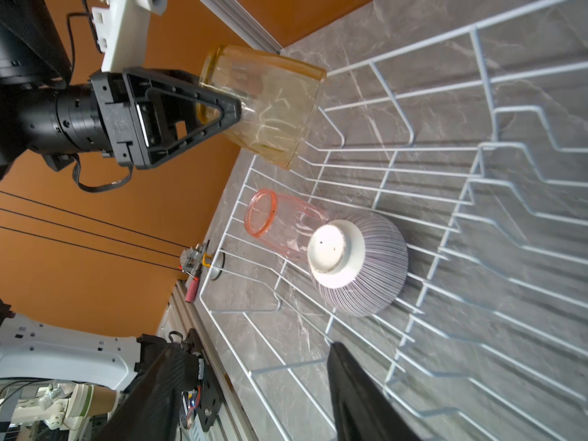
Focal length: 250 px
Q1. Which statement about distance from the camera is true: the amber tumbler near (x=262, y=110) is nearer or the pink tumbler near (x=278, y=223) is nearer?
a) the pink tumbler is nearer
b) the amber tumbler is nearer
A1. b

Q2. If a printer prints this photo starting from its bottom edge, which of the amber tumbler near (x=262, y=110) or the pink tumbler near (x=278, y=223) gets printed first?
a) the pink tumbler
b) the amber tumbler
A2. a

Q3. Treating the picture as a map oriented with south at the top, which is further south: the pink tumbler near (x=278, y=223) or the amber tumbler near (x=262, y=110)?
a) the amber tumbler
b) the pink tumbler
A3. a

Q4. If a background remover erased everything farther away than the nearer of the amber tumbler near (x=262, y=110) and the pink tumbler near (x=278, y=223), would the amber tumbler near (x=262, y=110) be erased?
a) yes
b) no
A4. b

